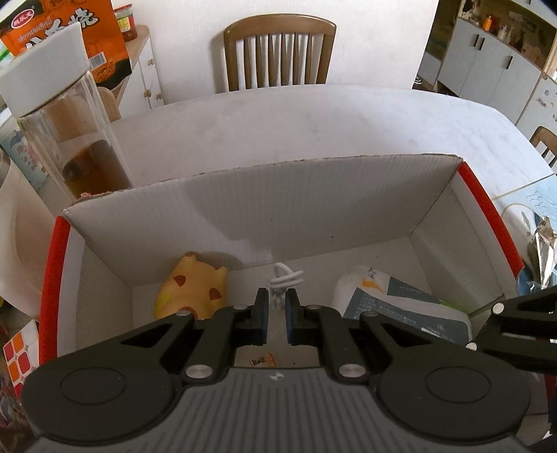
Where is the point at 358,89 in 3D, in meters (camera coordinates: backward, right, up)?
(-0.409, 0.149, 0.259)

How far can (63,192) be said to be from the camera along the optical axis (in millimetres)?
156

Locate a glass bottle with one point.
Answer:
(70, 132)

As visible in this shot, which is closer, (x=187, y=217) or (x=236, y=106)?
(x=187, y=217)

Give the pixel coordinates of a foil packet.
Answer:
(543, 244)

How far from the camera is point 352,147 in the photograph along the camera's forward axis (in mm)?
314

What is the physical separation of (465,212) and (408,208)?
0.164ft

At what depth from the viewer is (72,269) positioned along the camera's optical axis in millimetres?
114

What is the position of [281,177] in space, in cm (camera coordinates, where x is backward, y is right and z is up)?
(-14.2, 0.2, 3.0)

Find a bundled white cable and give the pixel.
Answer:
(284,278)

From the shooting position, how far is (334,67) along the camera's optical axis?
3.203 ft

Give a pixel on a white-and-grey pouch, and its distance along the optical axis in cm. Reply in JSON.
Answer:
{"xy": [386, 299], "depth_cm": 16.4}

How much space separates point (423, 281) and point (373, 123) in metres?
0.248

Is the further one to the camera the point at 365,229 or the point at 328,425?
the point at 365,229

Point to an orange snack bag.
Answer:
(109,36)

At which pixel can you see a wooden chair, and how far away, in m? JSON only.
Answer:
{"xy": [278, 52], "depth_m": 0.824}

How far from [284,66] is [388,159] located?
938 millimetres

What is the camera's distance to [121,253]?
0.514ft

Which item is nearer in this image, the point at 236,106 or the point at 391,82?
the point at 236,106

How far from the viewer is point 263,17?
2.149 feet

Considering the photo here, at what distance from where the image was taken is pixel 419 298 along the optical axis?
0.562 ft

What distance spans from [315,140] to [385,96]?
221 mm

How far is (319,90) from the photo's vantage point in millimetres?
392
